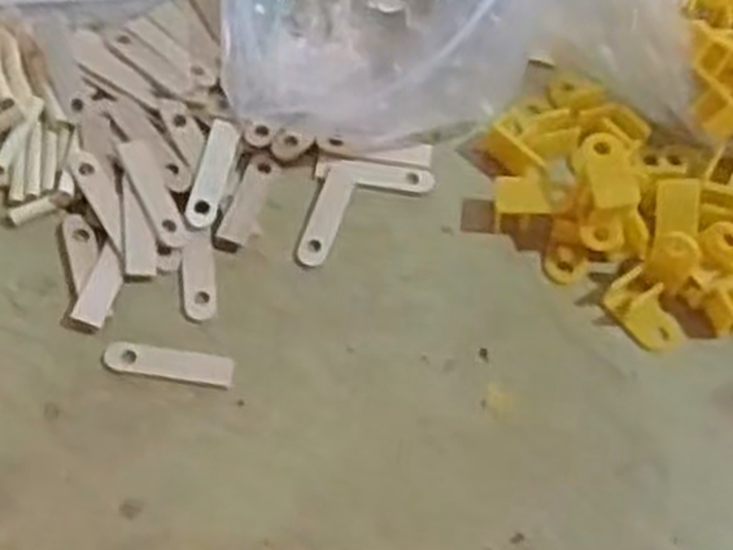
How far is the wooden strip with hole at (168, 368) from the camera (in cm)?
31.4
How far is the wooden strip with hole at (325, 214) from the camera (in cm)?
33.9
